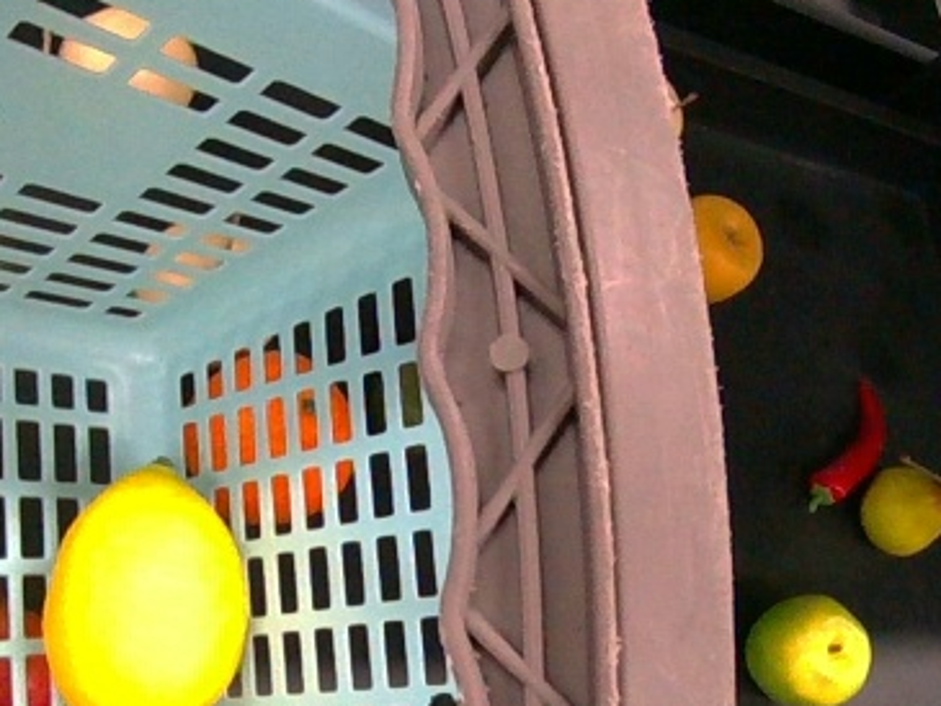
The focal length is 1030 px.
Does the lemon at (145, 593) measure under 4 centimetres across?
no
The red chilli at (852, 470) needs to end up where the basket at (88, 163) is; how far left/right, up/down and forward/back should it go by the camera's axes? I need it in cm. A rough figure will do.
left by 40; up by 6; back by 57
Along the horizontal axis of the image, is the lemon left or right of the red chilli?
left
Within the camera frame, is the basket at (88, 163) situated up or down from the lemon?
up
If the lemon were pushed to the red chilli, would it move closer to the viewer or farther from the viewer?
farther
